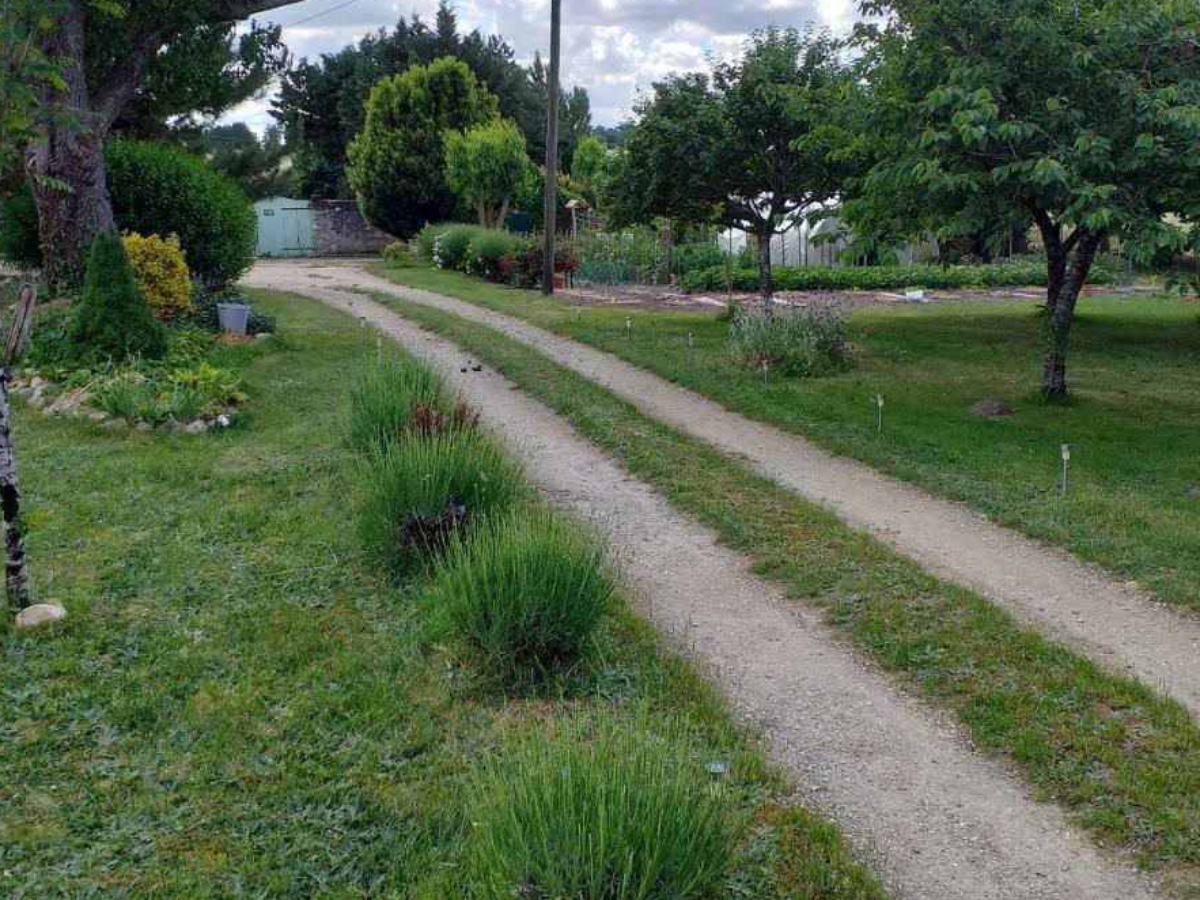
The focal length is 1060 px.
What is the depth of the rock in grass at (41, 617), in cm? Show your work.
Endpoints: (15, 620), (66, 609)
Physical size: about 25.4 cm
Size in pixels = sqrt((66 - 15)^2 + (620 - 609)^2) = 52 px
Distance = focal length * physical size / size in pixels = 1060 * 25.4 / 52 = 517.8 cm
